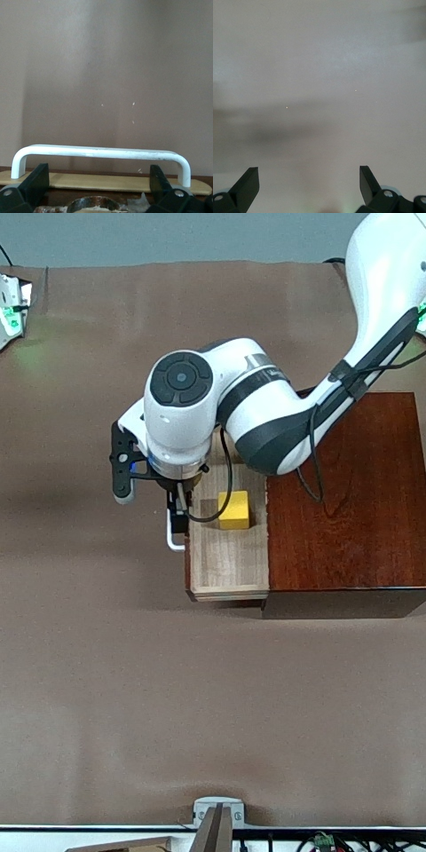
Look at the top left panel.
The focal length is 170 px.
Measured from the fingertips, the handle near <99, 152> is 2.2cm away.
